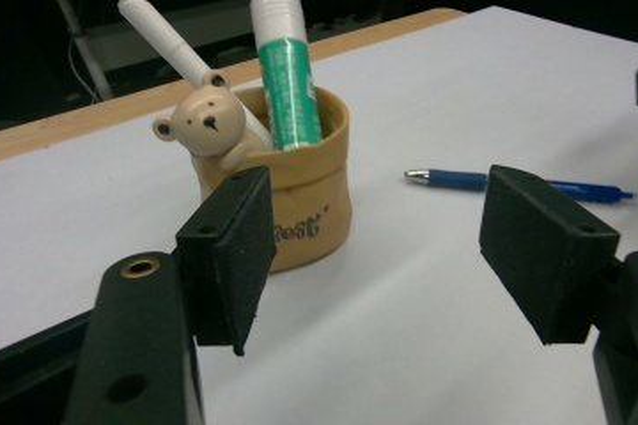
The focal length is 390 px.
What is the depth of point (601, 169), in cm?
28.0
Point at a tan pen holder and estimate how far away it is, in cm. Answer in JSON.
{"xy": [312, 208], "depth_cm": 18.7}
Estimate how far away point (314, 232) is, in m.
0.197
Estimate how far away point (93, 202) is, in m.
0.257
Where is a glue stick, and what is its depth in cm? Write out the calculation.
Location: (279, 22)
Opposite edges: (263, 76), (309, 68)
Span in pixels = sqrt((309 - 263)^2 + (76 - 68)^2) = 47 px
Physical span: about 2.2 cm
Distance from the camera = focal length * physical span / span in pixels = 390 * 2.2 / 47 = 18.3 cm
